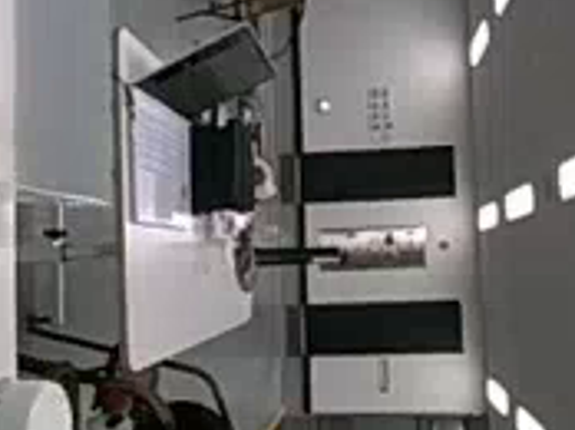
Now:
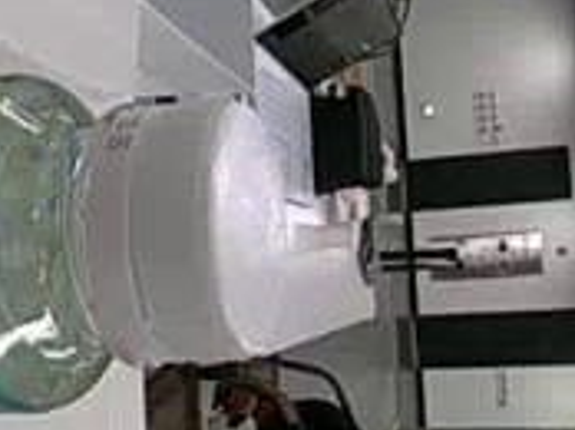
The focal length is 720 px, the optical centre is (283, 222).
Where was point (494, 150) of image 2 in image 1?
[383, 147]
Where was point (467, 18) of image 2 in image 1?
[363, 20]
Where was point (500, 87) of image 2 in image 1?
[393, 86]
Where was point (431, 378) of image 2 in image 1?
[318, 365]
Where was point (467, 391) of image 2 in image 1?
[352, 378]
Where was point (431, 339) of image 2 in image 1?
[318, 327]
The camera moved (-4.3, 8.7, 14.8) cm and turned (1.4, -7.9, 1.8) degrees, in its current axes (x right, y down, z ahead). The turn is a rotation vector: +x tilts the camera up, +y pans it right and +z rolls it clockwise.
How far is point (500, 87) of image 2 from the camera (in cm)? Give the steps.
Same point in image 1: (393, 86)
Lens distortion: small
Without the rotation = (393, 86) rotated by (-1.4, 7.9, -1.8) degrees = (492, 95)
Parallax in x = 492 - 500 = -8 px, too small to triangulate
Depth by eye: about 677.1 cm
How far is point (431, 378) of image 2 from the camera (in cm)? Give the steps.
Same point in image 1: (318, 365)
Lens distortion: small
Without the rotation = (318, 365) rotated by (-1.4, 7.9, -1.8) degrees = (424, 383)
Parallax in x = 424 - 431 = -7 px, too small to triangulate
Depth by eye: about 702.8 cm
